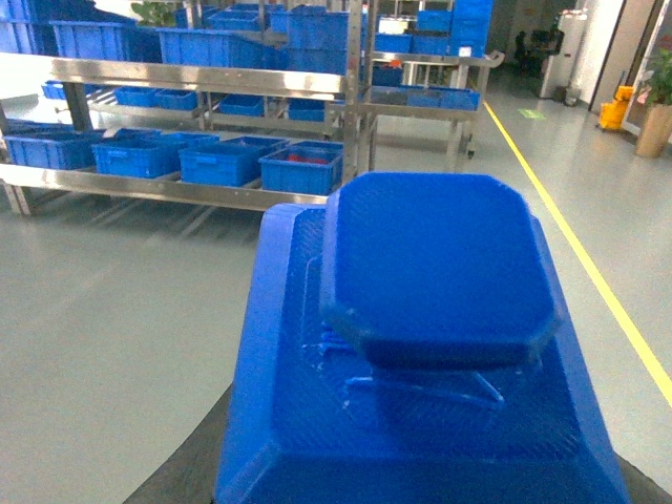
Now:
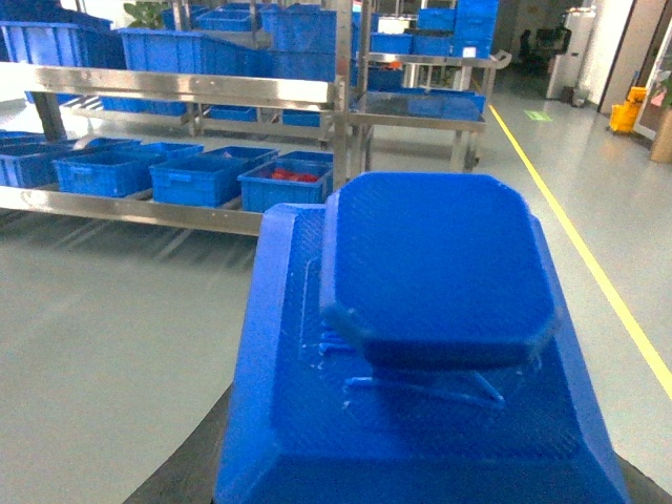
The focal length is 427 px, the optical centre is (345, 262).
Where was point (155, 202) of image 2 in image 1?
[184, 182]
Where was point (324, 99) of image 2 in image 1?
[337, 90]
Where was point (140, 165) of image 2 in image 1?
[168, 150]
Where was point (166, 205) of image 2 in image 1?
[193, 184]
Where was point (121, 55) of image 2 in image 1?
[158, 50]
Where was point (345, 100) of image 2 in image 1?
[355, 91]
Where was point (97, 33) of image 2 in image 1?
[136, 31]
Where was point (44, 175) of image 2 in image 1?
[82, 159]
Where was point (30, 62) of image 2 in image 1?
[78, 57]
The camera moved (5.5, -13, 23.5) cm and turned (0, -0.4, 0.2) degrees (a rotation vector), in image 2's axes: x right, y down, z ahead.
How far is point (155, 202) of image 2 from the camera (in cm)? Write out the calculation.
In image 1: (184, 182)
Lens distortion: small
With the camera's turn undone = (184, 182) rotated by (0, 0.4, -0.2) degrees = (187, 183)
Disparity in x = 187 − 155 = 32 px
Pixels from centre = 187 − 345 = -158 px
Depth = (focal length × move right − pixels from centre × move ahead) / disparity = (427 × 5.5 − (-158) × 23.5) / 32 = (2348.5 − (-3713)) / 32 = 6061.5 / 32 = 189.4 cm
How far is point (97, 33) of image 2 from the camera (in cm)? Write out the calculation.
In image 1: (136, 31)
Lens distortion: small
With the camera's turn undone = (136, 31) rotated by (0, 0.4, -0.2) degrees = (139, 33)
Disparity in x = 139 − 97 = 42 px
Pixels from centre = 139 − 345 = -206 px
Depth = (focal length × move right − pixels from centre × move ahead) / disparity = (427 × 5.5 − (-206) × 23.5) / 42 = (2348.5 − (-4841)) / 42 = 7189.5 / 42 = 171.2 cm
